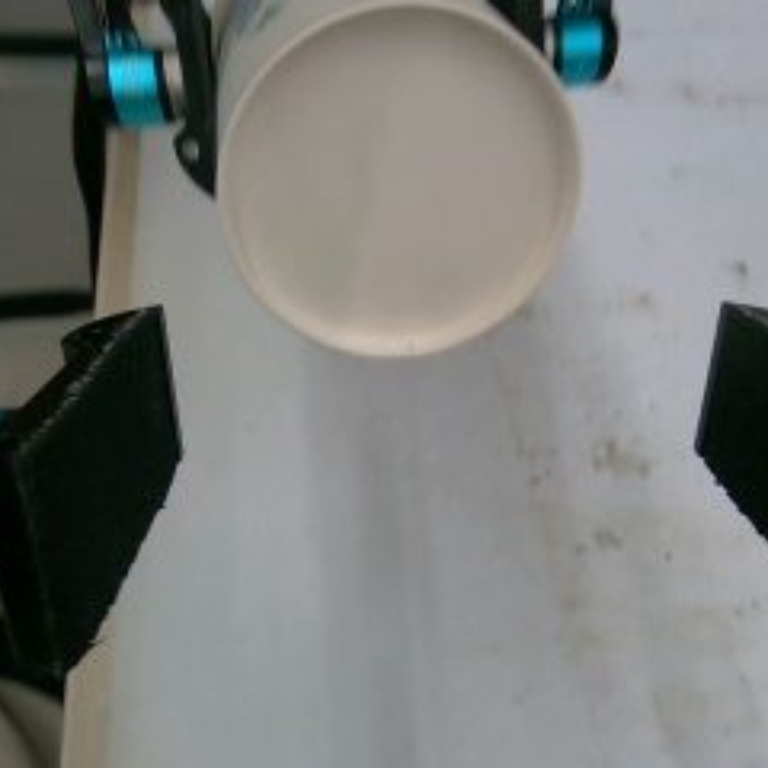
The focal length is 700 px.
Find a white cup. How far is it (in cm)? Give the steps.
Location: (401, 184)
Edges: (219, 177), (577, 177)
Apparent size = 577 - 219 = 358 px
Real size ≈ 5.8 cm
Distance from the camera = focal length * real size / apparent size = 700 * 5.8 / 358 = 11.3 cm
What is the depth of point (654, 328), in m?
0.28
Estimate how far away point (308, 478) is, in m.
0.24
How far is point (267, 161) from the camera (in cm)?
11.0
